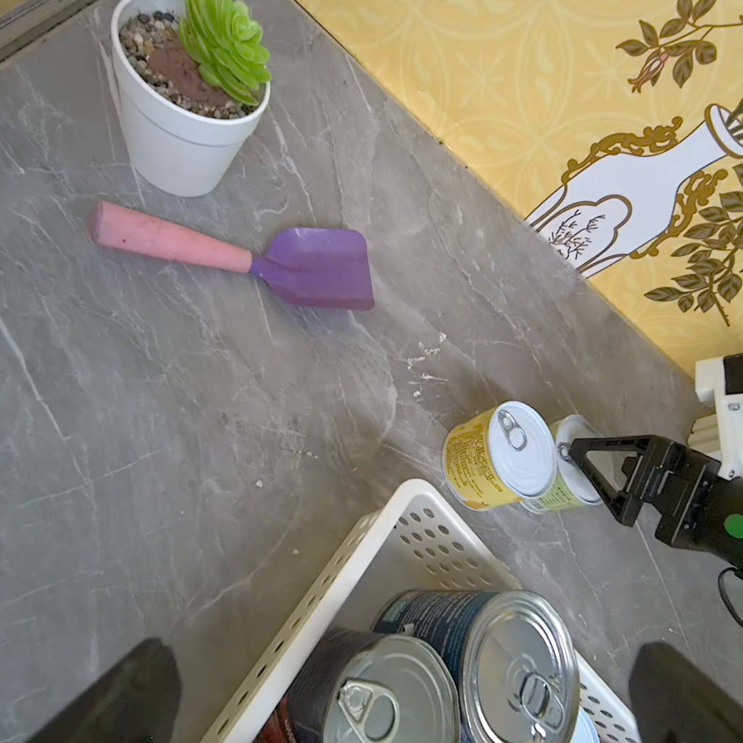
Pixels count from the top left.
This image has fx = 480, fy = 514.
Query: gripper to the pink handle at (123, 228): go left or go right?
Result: left
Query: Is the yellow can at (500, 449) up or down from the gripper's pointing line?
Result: down
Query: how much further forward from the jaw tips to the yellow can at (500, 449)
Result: 254 millimetres
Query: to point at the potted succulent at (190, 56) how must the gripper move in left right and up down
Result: 128 millimetres to the left, 130 millimetres up
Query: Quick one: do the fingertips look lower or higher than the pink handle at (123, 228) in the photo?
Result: lower
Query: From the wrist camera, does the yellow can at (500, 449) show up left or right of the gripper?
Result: right
